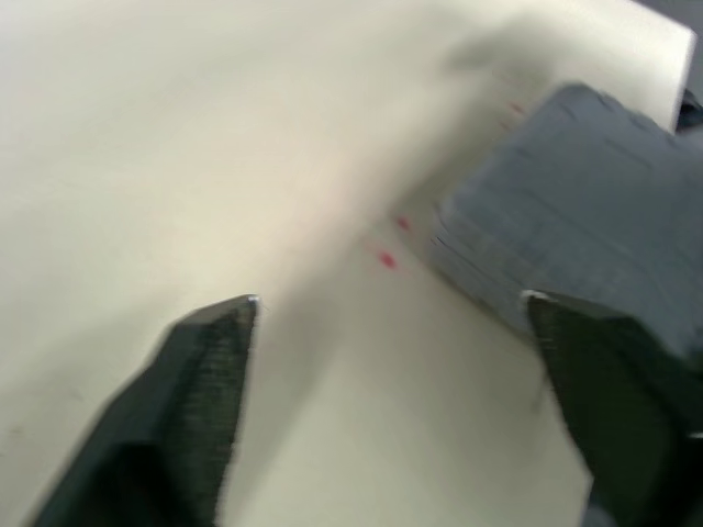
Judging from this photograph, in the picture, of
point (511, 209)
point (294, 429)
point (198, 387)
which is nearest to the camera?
point (198, 387)

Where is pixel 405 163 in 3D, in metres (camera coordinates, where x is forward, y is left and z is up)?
(0.229, -0.026, 0.057)

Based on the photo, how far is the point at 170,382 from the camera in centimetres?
6.3

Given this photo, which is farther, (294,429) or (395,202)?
(395,202)

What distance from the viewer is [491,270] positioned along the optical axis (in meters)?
0.172

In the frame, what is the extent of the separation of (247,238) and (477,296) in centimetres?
10.0

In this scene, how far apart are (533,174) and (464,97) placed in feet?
0.419

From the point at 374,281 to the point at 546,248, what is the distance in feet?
0.225

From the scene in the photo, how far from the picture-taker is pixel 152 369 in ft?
0.217

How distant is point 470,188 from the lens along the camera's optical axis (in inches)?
6.96

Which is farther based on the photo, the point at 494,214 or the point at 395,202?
the point at 395,202

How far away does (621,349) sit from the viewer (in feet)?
0.224

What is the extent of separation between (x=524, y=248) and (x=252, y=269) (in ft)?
0.344

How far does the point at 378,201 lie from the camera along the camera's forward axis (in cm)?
20.9

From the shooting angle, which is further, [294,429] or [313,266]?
[313,266]

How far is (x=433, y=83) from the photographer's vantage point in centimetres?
29.0

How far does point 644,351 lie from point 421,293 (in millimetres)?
120

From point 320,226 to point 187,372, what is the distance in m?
0.133

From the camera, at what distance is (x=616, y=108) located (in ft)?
0.823

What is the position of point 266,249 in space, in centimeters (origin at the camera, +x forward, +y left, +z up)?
(18.0, 3.7, 0.8)

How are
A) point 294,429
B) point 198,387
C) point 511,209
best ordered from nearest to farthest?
1. point 198,387
2. point 294,429
3. point 511,209

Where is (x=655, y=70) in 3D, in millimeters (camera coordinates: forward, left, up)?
(448, -314, 211)

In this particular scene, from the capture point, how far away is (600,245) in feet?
0.551
